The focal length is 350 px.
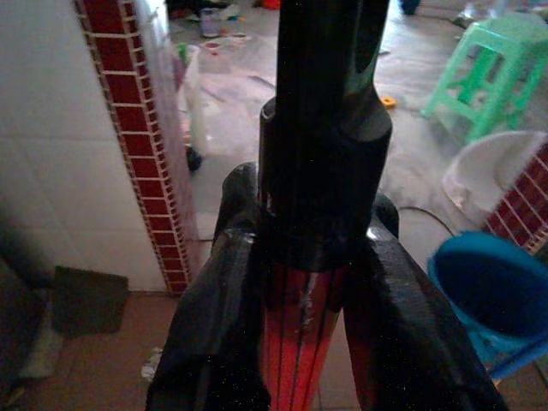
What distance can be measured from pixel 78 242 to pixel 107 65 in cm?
47.1

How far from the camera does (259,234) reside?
0.077 meters

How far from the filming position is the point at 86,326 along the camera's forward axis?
84.7 cm

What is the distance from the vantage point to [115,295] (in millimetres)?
879

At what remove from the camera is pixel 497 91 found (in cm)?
136.4

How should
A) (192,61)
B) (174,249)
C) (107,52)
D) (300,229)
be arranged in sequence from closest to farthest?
(300,229) → (107,52) → (174,249) → (192,61)

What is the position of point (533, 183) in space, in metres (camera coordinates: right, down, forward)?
(0.662, -0.055, 0.898)

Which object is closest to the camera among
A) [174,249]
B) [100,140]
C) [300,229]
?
[300,229]

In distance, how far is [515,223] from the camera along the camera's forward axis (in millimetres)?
953

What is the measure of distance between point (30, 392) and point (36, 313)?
16.8cm

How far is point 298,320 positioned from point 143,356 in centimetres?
88.4

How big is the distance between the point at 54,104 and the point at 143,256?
40.2 cm

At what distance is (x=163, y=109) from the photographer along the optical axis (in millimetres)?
579

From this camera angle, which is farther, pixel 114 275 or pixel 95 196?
pixel 114 275

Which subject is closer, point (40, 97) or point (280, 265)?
point (280, 265)

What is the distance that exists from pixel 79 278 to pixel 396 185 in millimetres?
1069

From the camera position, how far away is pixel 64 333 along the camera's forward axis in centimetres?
83.3

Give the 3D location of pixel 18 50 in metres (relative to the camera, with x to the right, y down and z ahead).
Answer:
(-0.341, -0.203, 0.461)

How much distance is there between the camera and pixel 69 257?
2.717ft

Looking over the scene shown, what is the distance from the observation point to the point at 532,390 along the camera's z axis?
828 millimetres

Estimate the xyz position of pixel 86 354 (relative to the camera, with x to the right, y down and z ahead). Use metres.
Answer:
(-0.453, 0.358, 0.831)

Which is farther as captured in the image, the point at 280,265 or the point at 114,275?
the point at 114,275

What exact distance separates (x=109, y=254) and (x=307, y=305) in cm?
84.4
